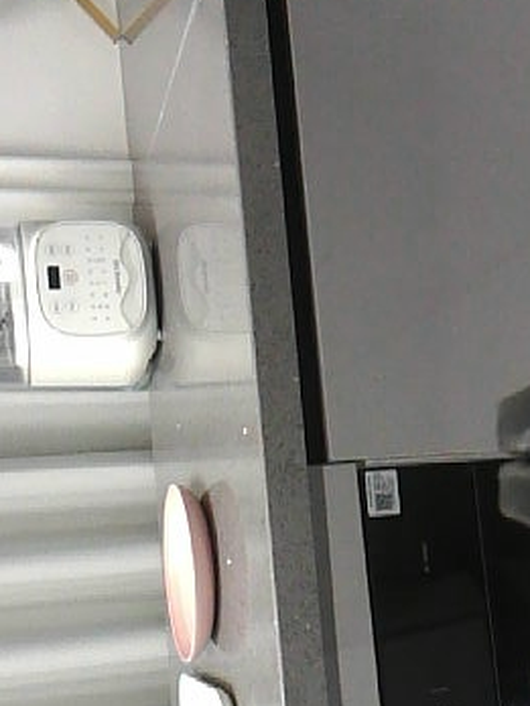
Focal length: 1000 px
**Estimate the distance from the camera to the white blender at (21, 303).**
1.28 metres

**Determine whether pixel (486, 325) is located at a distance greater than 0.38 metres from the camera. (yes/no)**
yes

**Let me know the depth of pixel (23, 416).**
1.48 metres

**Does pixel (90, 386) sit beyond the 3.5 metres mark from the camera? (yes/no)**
no

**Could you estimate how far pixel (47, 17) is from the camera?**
1.57 metres

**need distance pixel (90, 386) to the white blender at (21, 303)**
0.17 metres

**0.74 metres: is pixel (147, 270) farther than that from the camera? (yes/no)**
yes

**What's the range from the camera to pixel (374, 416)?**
0.89 metres

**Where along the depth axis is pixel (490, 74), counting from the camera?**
0.99 metres

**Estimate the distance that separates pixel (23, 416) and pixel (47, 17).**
0.59 metres

